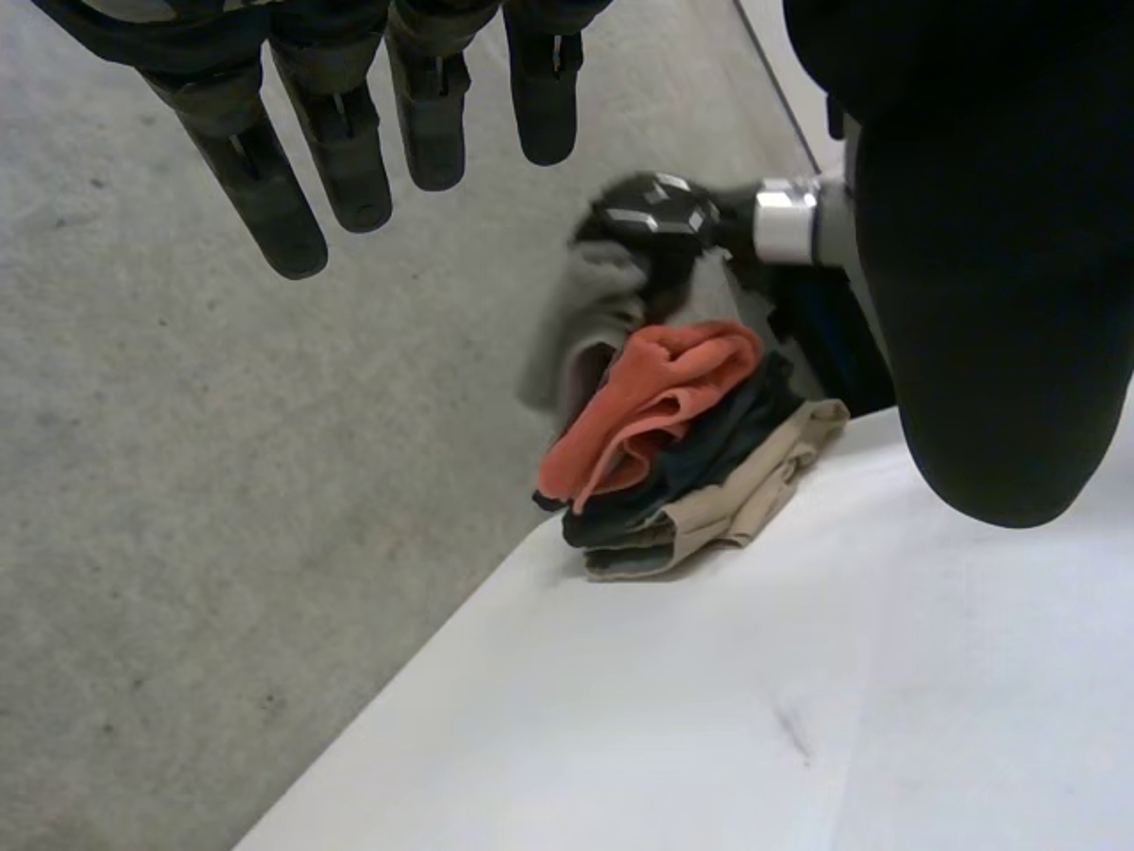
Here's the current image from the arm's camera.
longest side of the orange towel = 228 millimeters.
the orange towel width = 79 millimeters.
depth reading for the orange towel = 554 millimeters.
